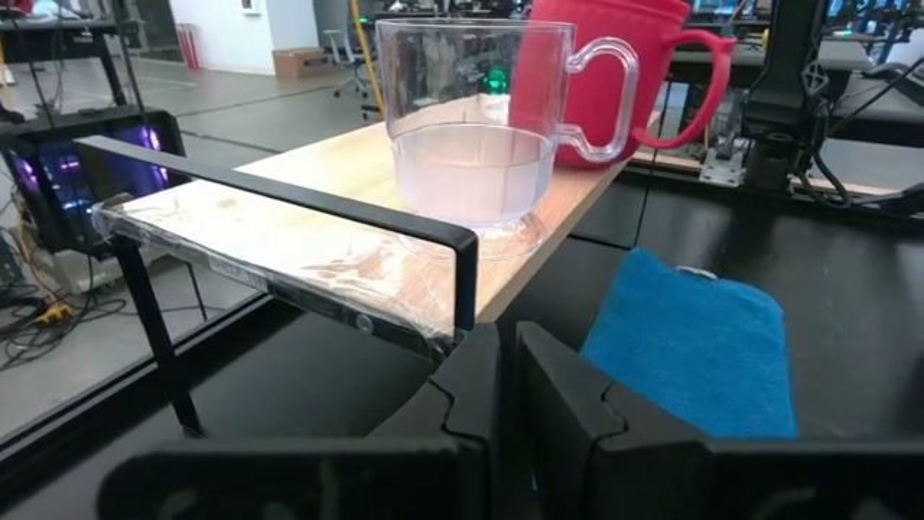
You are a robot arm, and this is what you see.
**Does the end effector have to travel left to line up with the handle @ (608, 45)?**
no

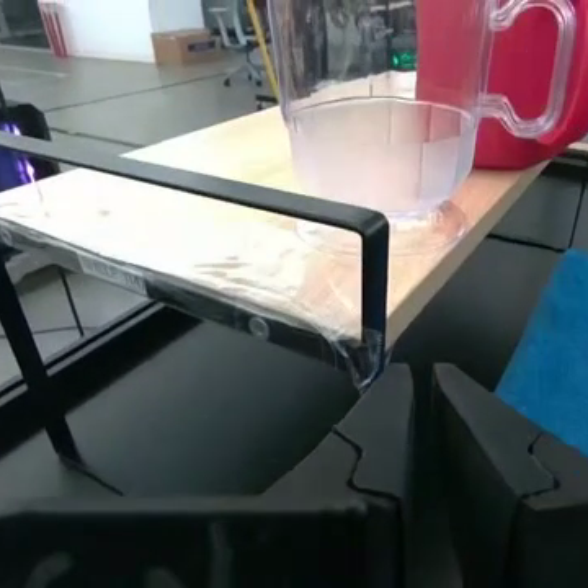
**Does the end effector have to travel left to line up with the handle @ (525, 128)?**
no

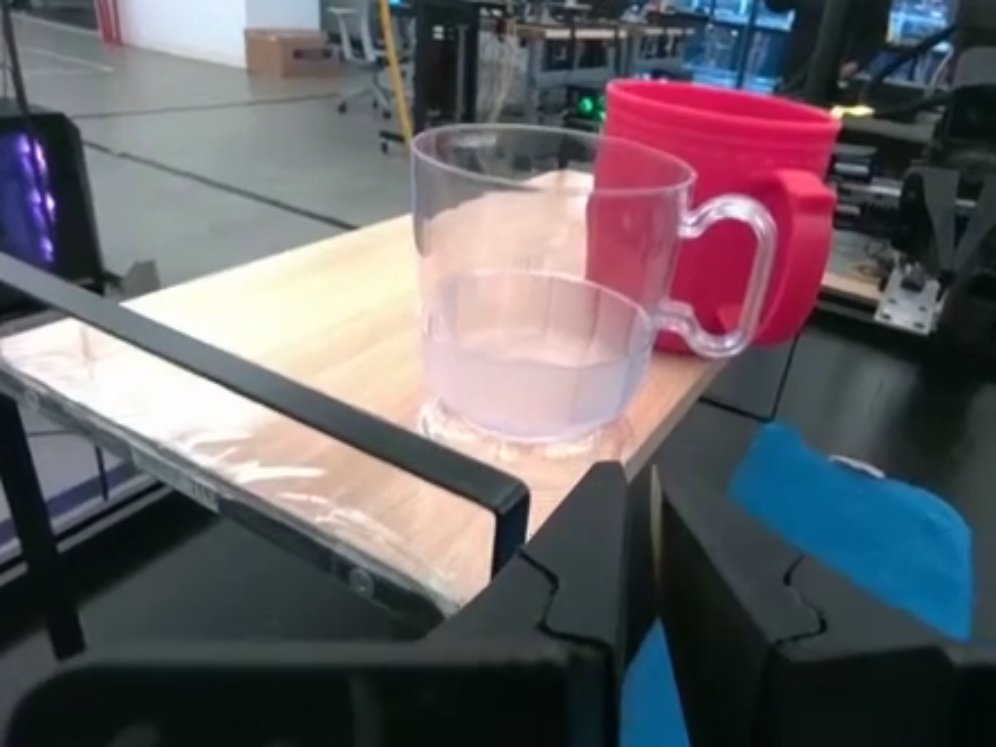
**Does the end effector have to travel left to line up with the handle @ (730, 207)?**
no

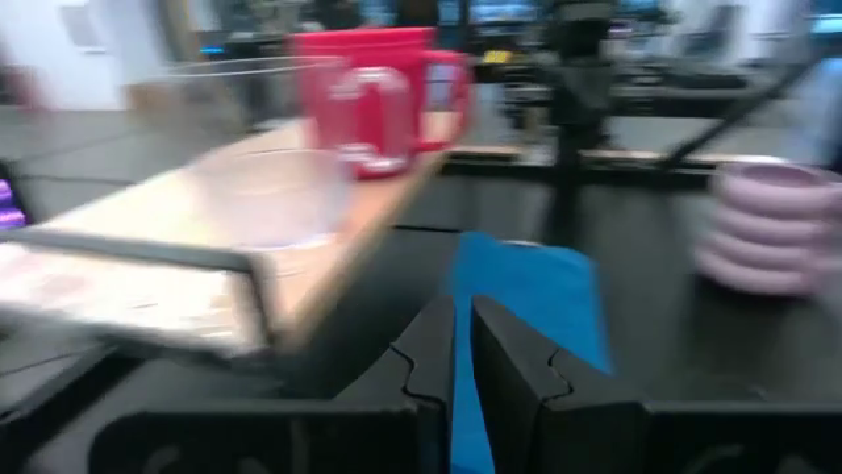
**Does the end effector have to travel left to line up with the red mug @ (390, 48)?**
yes

